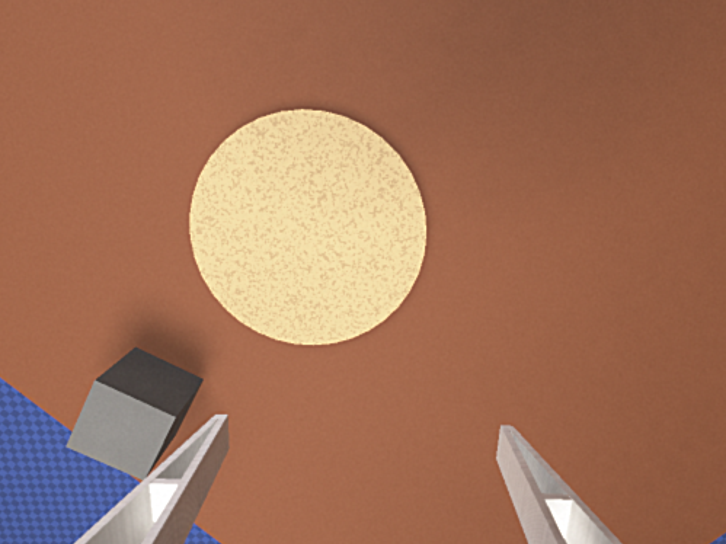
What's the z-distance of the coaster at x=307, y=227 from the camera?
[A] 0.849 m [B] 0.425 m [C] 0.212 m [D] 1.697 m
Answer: C
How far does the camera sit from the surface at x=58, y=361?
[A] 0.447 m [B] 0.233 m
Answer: B
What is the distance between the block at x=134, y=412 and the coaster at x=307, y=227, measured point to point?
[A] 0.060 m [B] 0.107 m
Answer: B
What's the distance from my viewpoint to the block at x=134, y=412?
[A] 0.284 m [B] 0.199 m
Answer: B
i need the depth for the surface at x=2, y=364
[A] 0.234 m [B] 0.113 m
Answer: A
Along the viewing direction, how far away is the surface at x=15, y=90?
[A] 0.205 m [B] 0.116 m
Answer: A
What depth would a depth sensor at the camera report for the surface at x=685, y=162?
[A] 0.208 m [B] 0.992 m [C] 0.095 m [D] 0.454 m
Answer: A
